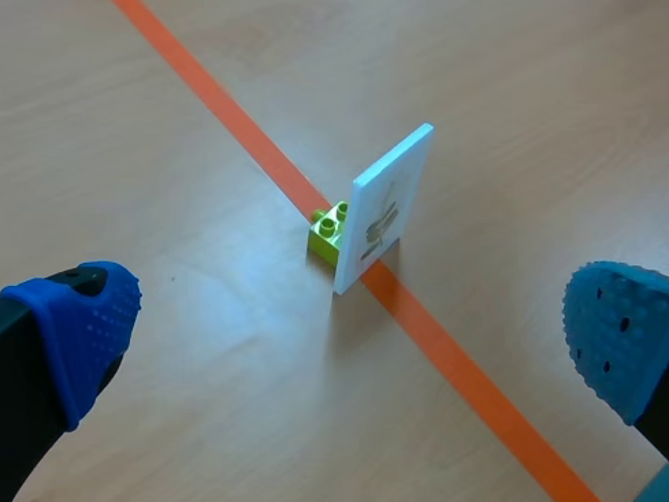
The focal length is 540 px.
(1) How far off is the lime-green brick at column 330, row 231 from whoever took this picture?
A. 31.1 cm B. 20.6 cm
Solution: A
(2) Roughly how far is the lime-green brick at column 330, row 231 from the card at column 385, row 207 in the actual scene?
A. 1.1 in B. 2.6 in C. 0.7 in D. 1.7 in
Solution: D
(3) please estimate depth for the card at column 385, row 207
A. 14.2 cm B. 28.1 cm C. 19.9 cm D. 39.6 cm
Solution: B
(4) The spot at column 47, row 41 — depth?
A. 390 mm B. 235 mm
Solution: A
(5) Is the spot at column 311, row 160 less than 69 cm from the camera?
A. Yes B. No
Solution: A
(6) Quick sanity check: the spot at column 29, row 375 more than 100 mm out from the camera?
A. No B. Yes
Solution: A
